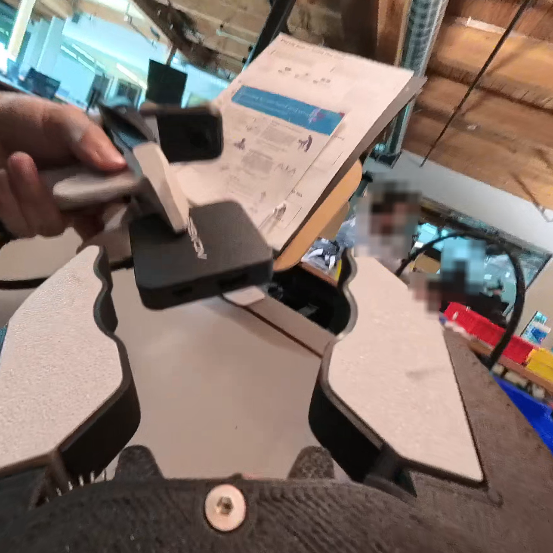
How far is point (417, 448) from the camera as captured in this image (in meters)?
0.067

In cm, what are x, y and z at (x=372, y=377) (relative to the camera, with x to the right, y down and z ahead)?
(1.9, 2.1, 7.9)

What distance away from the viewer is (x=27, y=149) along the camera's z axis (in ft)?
0.638

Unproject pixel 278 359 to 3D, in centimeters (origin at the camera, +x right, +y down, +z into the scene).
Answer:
(-0.2, 10.6, 45.3)

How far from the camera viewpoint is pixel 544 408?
0.504 meters

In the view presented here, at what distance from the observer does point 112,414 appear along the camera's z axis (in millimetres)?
65

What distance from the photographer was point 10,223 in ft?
0.611

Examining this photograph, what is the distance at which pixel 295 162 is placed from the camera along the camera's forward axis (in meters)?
0.554

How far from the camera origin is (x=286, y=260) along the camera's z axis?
490 millimetres

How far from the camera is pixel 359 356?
8.4 centimetres

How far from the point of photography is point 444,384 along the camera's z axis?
0.262 feet

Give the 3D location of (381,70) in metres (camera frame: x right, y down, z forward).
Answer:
(0.182, -0.370, 0.649)

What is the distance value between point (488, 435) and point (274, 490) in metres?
0.043
